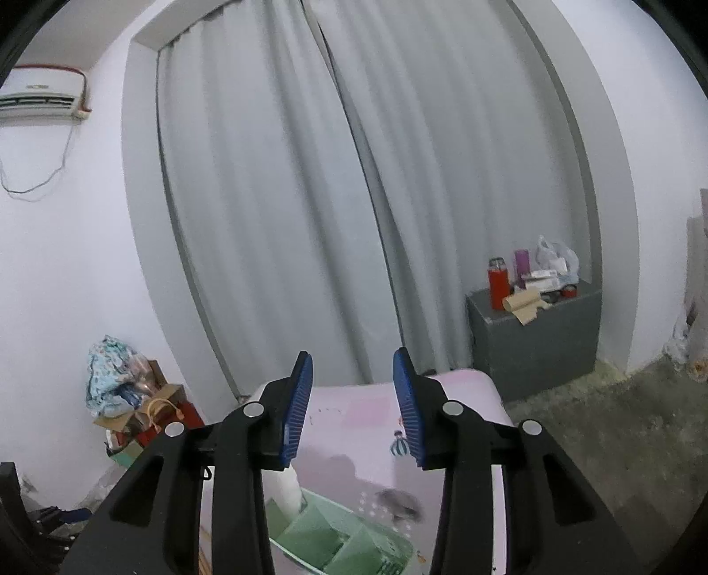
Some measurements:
Q: How far away from the viewer does point (391, 280) sit? Measure in cm. Use a full sentence.
A: From the lens, point (391, 280) is about 106.2 centimeters away.
Q: Answer this for the image: point (192, 130) closer to the camera than point (225, 435)? Yes or no?
A: No.
Q: How far is point (192, 130) away from point (440, 96)? Measure in cm. Use a full sentence.
A: distance from point (192, 130) to point (440, 96) is roughly 119.4 centimeters
Q: Compute the depth of point (152, 269) in camera coordinates. Measure in cm. Use a full sentence.
A: The depth of point (152, 269) is 104.3 centimeters.
Q: Checking: how far is point (459, 359) from my camera right now? Measure in cm. Use a full sentence.
A: Relative to the camera, point (459, 359) sits at a depth of 119.7 centimeters.
Q: depth of point (295, 316)
Measure in cm. Use a full sentence.
A: Point (295, 316) lies at roughly 123.9 centimeters from the camera.
Q: Could you work out the distance between point (459, 359) and point (225, 435)? Measure in cm. Use a full sentence.
A: The actual distance between point (459, 359) and point (225, 435) is close to 129.1 centimeters.
